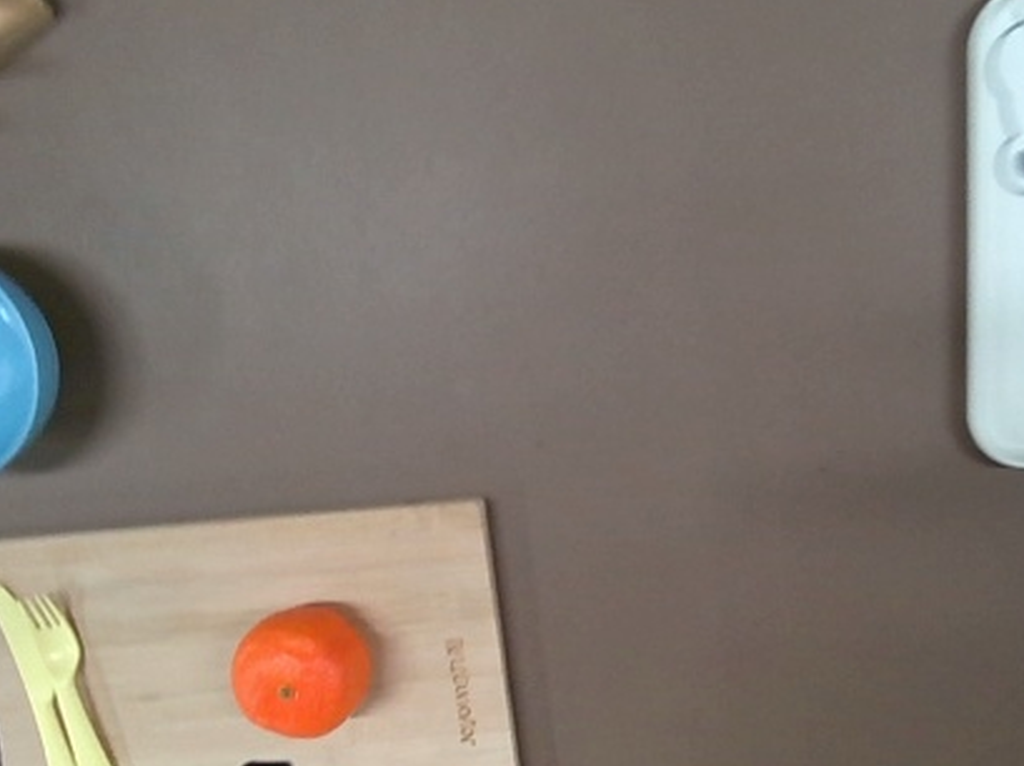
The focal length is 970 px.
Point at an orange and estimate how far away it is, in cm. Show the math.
Pixel: (304, 662)
Endpoints: (256, 624), (346, 714)
Apparent size = √((346 - 256)² + (714 - 624)²) = 127 px
True size ≈ 7.2 cm
Depth = focal length · true size / apparent size = 970 · 7.2 / 127 = 55.0 cm
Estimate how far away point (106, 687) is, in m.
0.598
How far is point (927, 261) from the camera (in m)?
0.552
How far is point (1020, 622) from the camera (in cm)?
59.4
